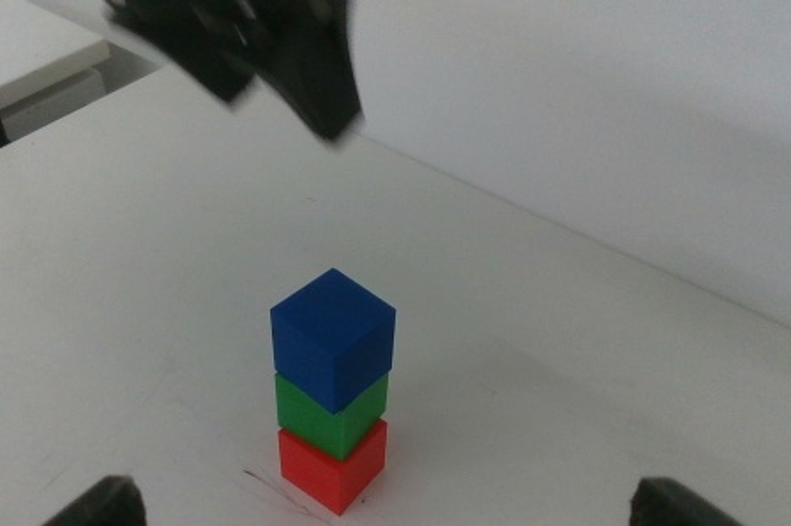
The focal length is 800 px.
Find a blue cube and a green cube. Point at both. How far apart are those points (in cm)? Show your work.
Blue cube: pixel (334, 323), depth ≈ 42.4 cm
Green cube: pixel (334, 431), depth ≈ 45.7 cm
Gap in the image plane ≈ 6.2 cm
Depth gap = 45.7 − 42.4 = 3.3 cm
Straight-line distance = √(gap in the image plane² + depth gap²) = √(6.2² + 3.3²) = 7.0 cm
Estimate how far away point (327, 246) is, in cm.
70.5
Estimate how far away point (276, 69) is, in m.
0.284
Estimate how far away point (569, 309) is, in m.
0.652
